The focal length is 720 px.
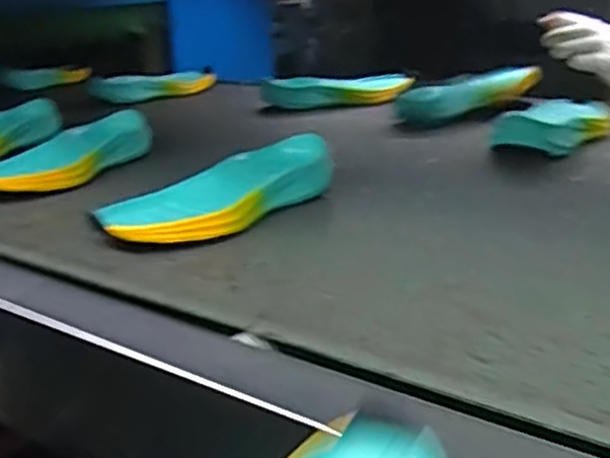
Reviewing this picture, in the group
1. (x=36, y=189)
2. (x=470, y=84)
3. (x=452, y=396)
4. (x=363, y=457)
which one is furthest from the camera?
(x=470, y=84)

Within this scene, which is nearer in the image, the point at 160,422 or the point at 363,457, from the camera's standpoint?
the point at 363,457

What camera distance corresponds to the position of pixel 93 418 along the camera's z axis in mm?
888

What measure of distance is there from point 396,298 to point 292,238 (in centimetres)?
13.4

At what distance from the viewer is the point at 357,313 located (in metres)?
0.419

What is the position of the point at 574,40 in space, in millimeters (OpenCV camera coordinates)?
(344, -242, 912)

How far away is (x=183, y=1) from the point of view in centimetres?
138.4

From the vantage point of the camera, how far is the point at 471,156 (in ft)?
2.440

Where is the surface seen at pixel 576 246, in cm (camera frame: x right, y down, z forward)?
(19.4, 1.3, 51.8)

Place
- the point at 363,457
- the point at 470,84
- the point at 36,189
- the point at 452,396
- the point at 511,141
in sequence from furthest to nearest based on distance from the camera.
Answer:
the point at 470,84, the point at 511,141, the point at 36,189, the point at 452,396, the point at 363,457

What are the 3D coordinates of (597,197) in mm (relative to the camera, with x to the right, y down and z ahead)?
(252, -28, 622)

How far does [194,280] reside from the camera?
467mm

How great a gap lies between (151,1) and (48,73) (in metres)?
0.227

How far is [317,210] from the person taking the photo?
0.619m

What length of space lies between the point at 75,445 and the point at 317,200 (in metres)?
0.480

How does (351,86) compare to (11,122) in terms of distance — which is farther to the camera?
(351,86)

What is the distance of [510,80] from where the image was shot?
96.0 cm

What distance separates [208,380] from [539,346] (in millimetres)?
174

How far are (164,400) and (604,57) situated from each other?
0.700 metres

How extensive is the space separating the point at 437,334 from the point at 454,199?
0.824 ft

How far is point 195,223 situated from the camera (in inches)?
20.71

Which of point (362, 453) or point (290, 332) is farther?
point (290, 332)

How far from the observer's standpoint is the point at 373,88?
109.8 cm
